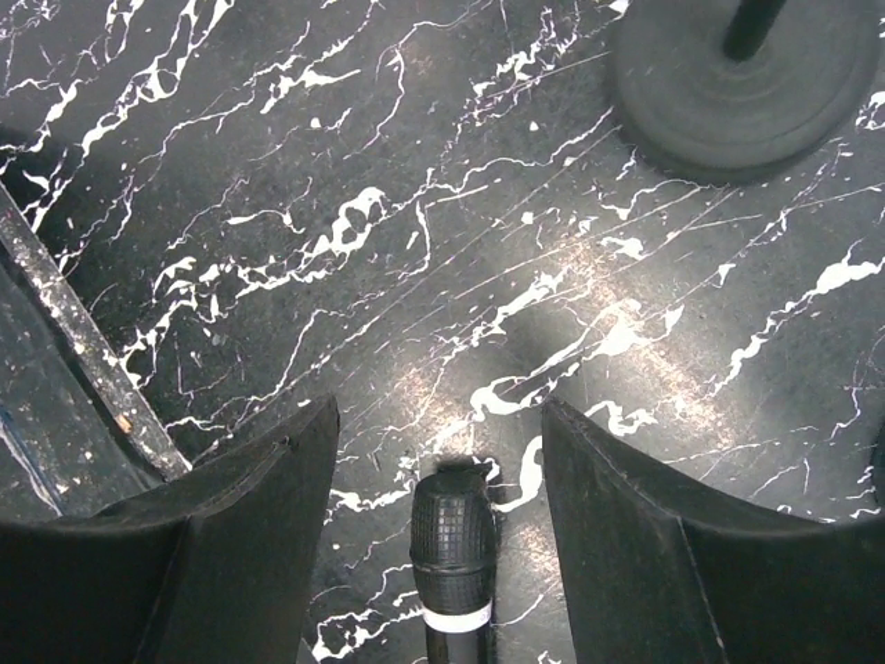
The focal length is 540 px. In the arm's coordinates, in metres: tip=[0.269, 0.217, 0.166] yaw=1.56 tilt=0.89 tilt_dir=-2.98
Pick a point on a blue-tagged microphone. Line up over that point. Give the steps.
Blue-tagged microphone: at (452, 552)
Where the gripper would land: (497, 377)
Offset right in the picture ≈ -0.016 m
Offset up in the picture ≈ -0.082 m
Picture right, in the arm's axes = (cos(yaw), sin(yaw)) = (cos(1.56), sin(1.56)) = (0.011, 1.000)
Picture up, in the arm's axes = (-sin(yaw), cos(yaw)) = (-1.000, 0.011)
Move = offset right × picture right + offset up × picture up = -0.016 × (0.011, 1.000) + (-0.082) × (-1.000, 0.011) = (0.082, -0.017) m
New position = tip + move = (0.269, 0.217) + (0.082, -0.017) = (0.351, 0.200) m
Distance to move = √(0.082² + (-0.017)²) = 0.084 m
Lined up before moving (within 0.02 m)? 0.084 ≥ 0.02, so no
